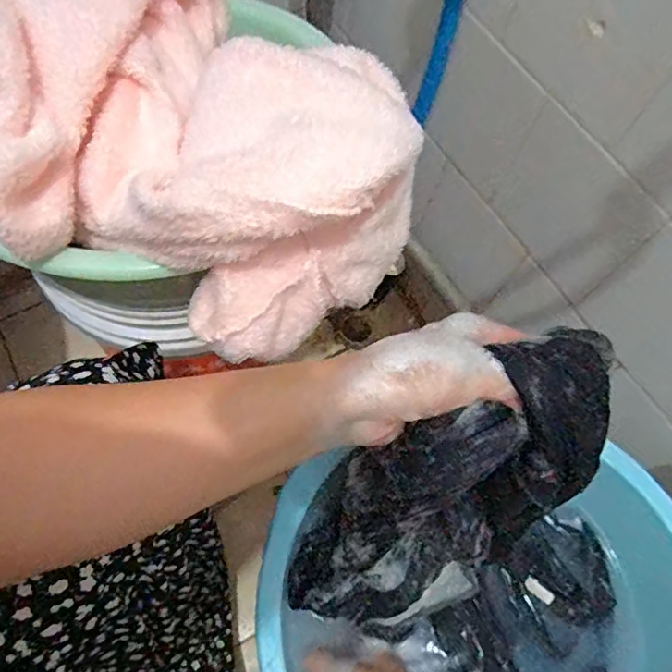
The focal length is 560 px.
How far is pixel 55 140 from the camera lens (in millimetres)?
331

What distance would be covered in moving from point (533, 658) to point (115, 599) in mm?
358

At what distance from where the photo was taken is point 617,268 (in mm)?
566

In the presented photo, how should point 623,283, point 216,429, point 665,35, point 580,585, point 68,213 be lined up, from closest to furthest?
point 216,429
point 68,213
point 665,35
point 580,585
point 623,283

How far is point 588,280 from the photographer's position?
1.948ft

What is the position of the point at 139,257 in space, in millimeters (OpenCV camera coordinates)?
(-134, -53, 369)

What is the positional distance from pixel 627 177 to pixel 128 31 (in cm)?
40.9

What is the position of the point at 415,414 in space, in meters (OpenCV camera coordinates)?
(0.041, 0.043, 0.307)

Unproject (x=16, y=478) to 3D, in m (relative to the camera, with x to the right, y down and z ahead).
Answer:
(-0.146, 0.065, 0.237)

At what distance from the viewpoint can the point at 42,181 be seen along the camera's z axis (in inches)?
13.26

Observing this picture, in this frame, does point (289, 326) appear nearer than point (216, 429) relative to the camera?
No

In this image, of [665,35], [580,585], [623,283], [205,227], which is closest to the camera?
[205,227]

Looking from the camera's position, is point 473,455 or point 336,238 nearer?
point 473,455

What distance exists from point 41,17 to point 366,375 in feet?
0.965

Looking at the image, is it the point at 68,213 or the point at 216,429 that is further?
the point at 68,213

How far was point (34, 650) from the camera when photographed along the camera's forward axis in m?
0.313

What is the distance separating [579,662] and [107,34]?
604 mm

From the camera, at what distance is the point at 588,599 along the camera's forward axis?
1.654 feet

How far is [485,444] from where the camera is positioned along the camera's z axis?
0.320 meters

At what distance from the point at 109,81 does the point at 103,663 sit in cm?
42.2

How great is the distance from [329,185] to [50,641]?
1.052ft

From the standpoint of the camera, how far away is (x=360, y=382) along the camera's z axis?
29.9 centimetres

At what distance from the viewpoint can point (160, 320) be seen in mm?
505
